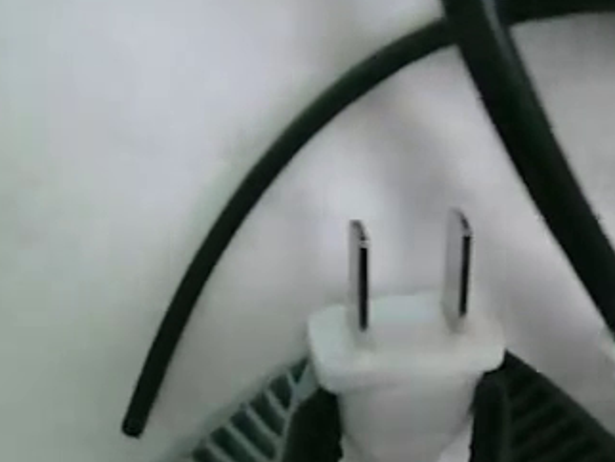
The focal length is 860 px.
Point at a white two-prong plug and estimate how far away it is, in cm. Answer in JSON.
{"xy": [403, 361], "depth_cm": 10.8}
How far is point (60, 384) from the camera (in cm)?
13.0
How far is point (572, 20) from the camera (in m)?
0.104
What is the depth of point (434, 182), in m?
0.114
